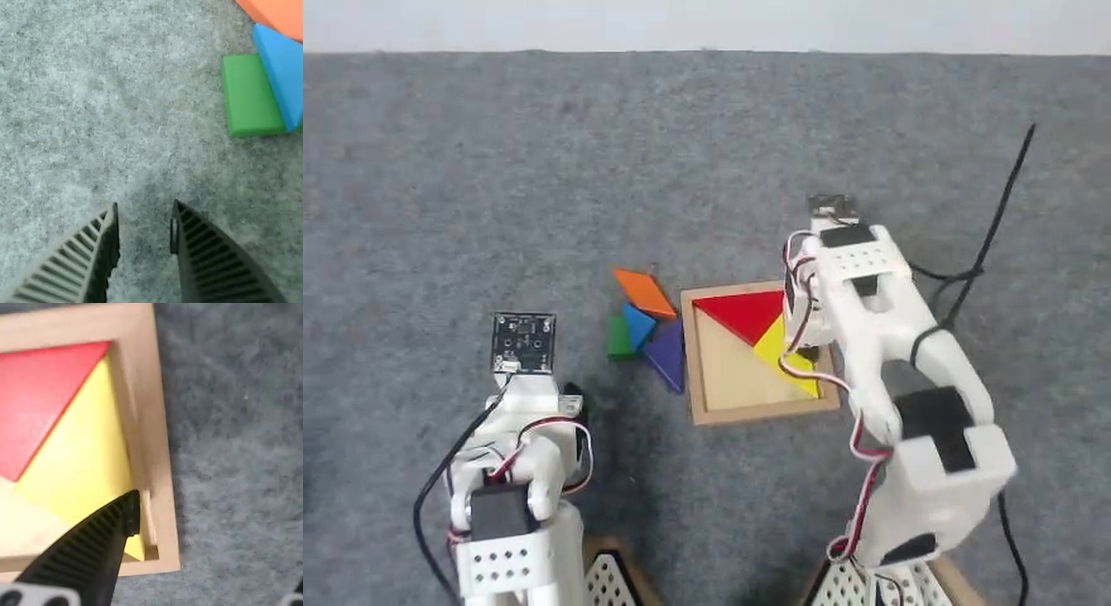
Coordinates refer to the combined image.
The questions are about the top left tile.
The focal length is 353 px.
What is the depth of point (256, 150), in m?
0.148
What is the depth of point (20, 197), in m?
0.150
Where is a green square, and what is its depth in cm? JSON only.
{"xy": [250, 94], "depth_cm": 14.2}
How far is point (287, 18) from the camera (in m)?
0.146
